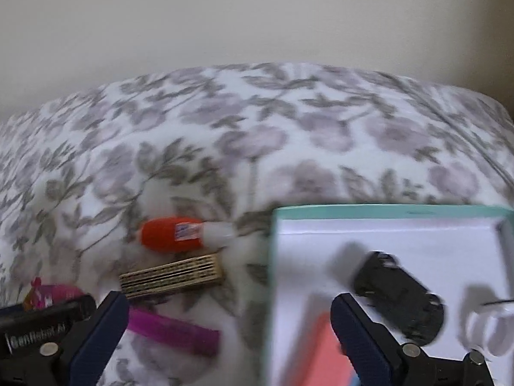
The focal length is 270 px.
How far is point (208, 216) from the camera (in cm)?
21.7
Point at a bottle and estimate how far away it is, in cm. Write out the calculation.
Pixel: (171, 235)
Edges: (139, 234), (234, 234)
Apparent size = 234 - 139 = 95 px
Real size ≈ 7.5 cm
Distance = focal length * real size / apparent size = 270 * 7.5 / 95 = 21.3 cm
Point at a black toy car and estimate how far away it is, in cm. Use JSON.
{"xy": [398, 297], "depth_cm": 13.1}
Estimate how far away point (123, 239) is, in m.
0.225
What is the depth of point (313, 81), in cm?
28.2
